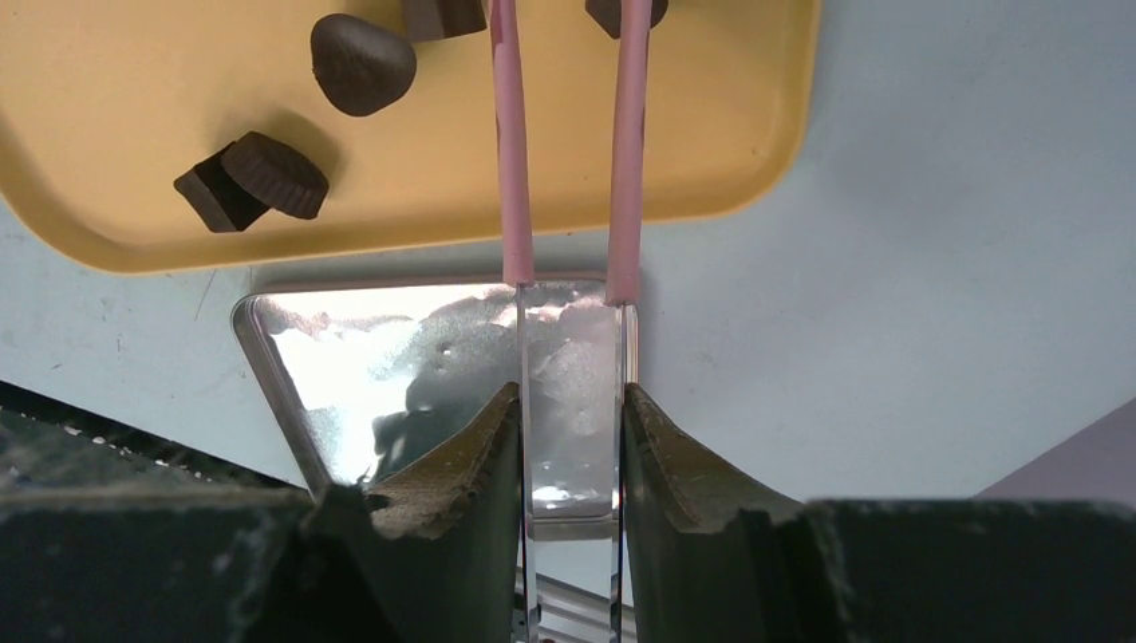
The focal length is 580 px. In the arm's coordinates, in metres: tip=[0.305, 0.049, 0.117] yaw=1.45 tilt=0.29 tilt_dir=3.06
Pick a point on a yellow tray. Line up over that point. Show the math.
Yellow tray: at (139, 79)
Spot straight below the gripper: (570, 391)
Offset right in the image ≈ -0.158 m
Offset up in the image ≈ 0.057 m
Image right, in the arm's axes = (cos(yaw), sin(yaw)) = (cos(1.45), sin(1.45)) = (0.121, 0.993)
Image up, in the arm's axes = (-sin(yaw), cos(yaw)) = (-0.993, 0.121)
Move = offset right · image right + offset up · image up = -0.158 · (0.121, 0.993) + 0.057 · (-0.993, 0.121) = (-0.076, -0.150) m
New position = tip + move = (0.305, 0.049) + (-0.076, -0.150) = (0.229, -0.101) m
Distance to move = √((-0.076)² + (-0.150)²) = 0.168 m
Already lined up (within 0.02 m)? 0.168 ≥ 0.02, so no
